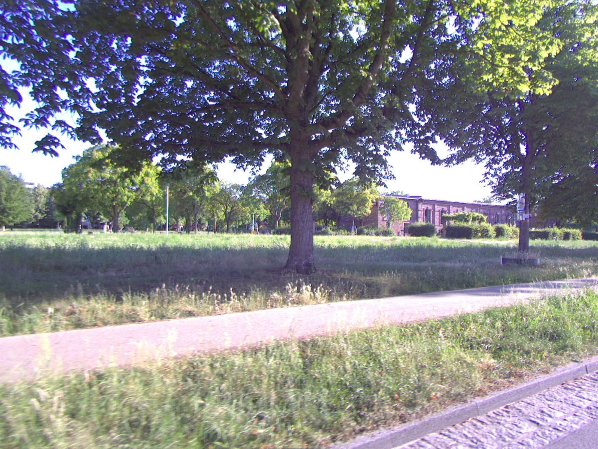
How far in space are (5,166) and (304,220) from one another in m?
75.7

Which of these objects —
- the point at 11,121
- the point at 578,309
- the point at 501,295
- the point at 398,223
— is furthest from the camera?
the point at 398,223

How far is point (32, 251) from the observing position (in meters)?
9.78

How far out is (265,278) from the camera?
23.9 ft

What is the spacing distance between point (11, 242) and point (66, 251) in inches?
49.6

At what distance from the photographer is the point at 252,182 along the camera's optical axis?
152ft

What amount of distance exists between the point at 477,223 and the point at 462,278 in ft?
155

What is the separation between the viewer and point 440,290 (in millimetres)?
7670

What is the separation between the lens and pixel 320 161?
405 inches

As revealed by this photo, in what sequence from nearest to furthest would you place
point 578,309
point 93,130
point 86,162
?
point 578,309, point 93,130, point 86,162

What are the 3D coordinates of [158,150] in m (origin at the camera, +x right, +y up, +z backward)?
(-3.92, 1.98, -10.26)

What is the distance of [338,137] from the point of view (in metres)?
8.63

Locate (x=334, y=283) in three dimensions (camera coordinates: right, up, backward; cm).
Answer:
(73, -116, -751)

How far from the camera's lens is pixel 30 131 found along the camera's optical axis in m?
7.96

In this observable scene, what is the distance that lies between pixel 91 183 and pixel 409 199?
5013 cm

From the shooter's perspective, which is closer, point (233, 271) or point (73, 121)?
point (233, 271)

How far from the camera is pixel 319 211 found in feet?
225

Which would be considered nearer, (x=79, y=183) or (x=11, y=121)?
(x=11, y=121)

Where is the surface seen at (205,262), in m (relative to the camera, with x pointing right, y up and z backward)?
(-2.35, -0.92, -9.17)

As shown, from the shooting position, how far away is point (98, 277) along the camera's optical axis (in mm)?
6599

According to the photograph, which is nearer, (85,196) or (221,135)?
(221,135)

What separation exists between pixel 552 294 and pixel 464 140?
7.65 meters

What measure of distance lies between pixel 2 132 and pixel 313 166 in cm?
773
